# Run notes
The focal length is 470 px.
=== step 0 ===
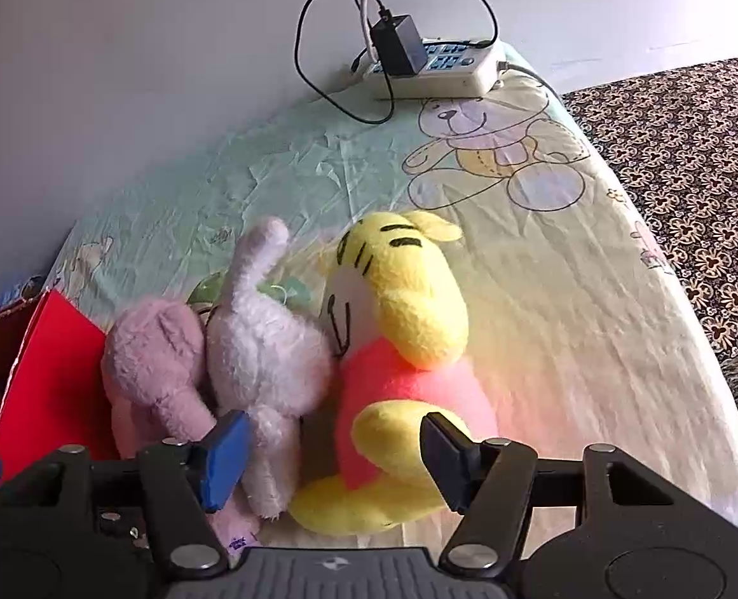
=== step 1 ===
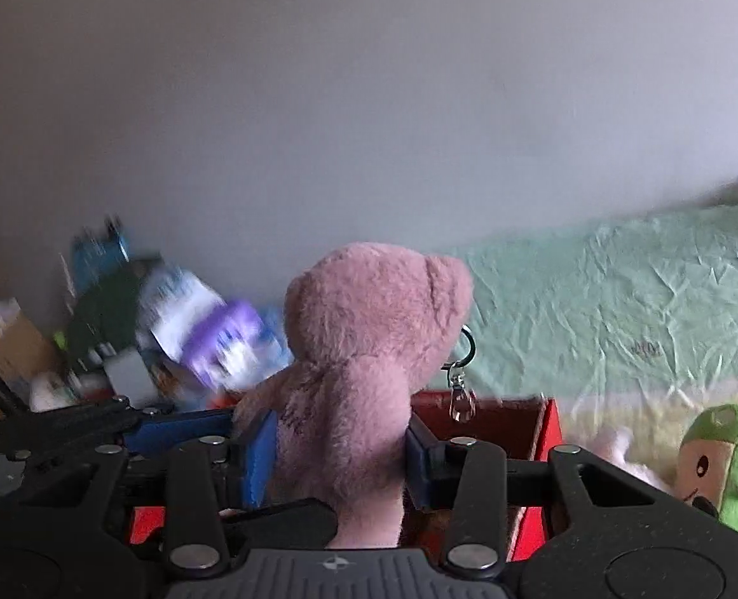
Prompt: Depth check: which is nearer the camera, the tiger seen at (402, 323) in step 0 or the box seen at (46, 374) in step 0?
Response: tiger

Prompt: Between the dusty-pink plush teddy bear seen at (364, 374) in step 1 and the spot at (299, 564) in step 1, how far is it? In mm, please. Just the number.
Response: 71

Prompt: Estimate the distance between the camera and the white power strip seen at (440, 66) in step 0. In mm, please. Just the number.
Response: 477

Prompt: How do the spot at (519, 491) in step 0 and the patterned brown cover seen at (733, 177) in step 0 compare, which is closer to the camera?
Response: spot at (519, 491) in step 0

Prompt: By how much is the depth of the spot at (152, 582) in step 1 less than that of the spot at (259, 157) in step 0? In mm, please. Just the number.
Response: 522

